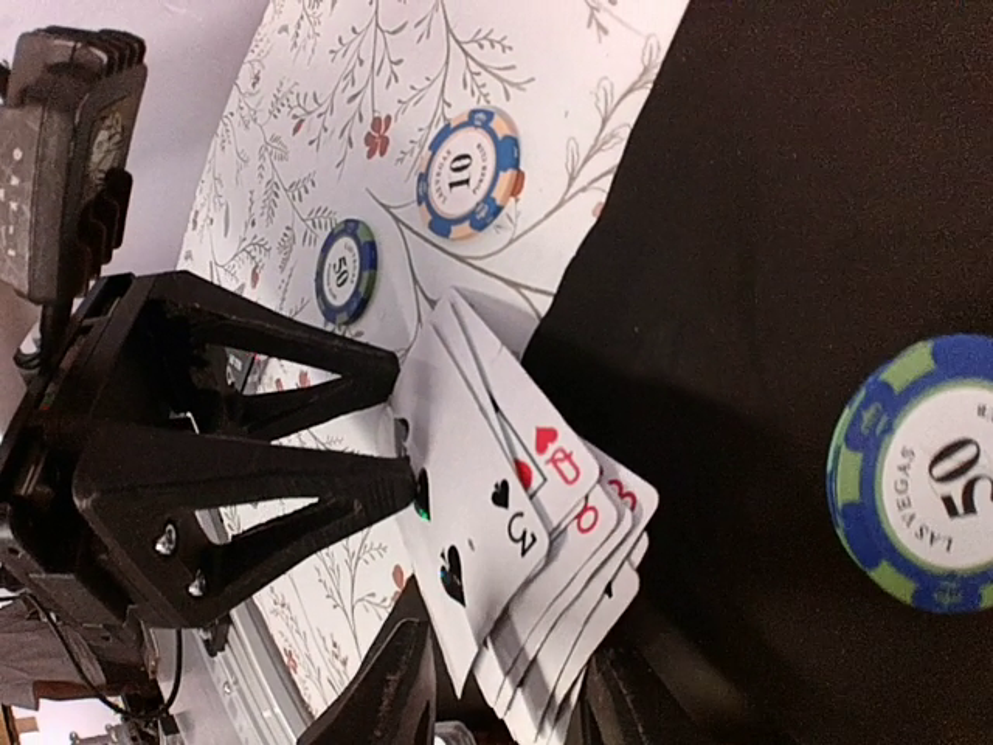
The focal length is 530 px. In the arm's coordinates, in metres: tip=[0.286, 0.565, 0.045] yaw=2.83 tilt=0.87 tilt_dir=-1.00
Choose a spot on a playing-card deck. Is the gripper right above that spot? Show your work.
Playing-card deck: at (525, 523)
Spot straight below the gripper: (518, 634)
Gap right in the picture ≈ 0.001 m
Gap up in the picture ≈ 0.023 m
Picture right, in the arm's axes = (cos(yaw), sin(yaw)) = (cos(2.83), sin(2.83)) = (-0.952, 0.307)
Picture up, in the arm's axes = (-sin(yaw), cos(yaw)) = (-0.307, -0.952)
Move = gap right × picture right + gap up × picture up = 0.001 × (-0.952, 0.307) + 0.023 × (-0.307, -0.952) = (-0.008, -0.022) m
Target = tip + move = (0.286, 0.565) + (-0.008, -0.022) = (0.278, 0.543) m
Distance to move = √((-0.008)² + (-0.022)²) = 0.023 m
Lined up (within 0.02 m)? 0.023 ≥ 0.02, so no
